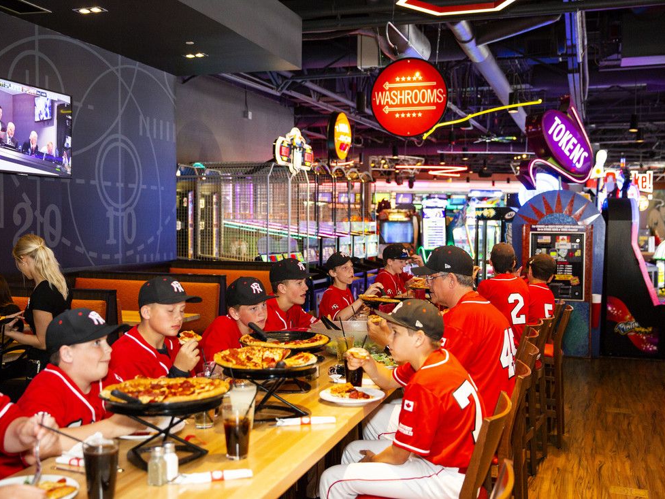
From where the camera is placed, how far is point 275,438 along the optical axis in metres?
2.44

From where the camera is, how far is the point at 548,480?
15.6ft

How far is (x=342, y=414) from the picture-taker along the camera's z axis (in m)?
2.75

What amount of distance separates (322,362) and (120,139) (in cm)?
588

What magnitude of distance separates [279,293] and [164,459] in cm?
257

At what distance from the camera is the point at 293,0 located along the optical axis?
8.84 m

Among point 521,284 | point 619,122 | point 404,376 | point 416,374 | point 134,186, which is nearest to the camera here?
point 416,374

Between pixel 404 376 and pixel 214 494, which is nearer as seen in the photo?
pixel 214 494

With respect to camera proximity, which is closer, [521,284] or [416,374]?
[416,374]

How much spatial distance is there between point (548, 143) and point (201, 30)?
499 centimetres

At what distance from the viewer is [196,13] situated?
6369 millimetres

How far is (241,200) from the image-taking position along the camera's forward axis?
10327 millimetres

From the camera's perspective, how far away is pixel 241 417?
2.17m

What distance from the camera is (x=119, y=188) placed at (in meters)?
8.49

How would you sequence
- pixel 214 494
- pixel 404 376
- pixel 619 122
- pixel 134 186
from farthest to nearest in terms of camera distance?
pixel 619 122 > pixel 134 186 > pixel 404 376 > pixel 214 494

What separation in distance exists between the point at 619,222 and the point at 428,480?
8.01 metres

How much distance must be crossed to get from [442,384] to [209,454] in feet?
3.18

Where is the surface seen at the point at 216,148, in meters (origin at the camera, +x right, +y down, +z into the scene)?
(-2.29, -1.99, 12.33)

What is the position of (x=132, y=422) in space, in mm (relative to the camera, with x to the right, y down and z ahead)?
(-751, 649, 2359)

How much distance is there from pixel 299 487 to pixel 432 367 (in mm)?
1451

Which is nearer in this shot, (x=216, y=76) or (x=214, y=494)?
(x=214, y=494)

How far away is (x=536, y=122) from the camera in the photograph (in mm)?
8763

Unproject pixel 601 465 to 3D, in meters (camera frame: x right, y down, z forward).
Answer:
(2.18, 1.76, 5.06)
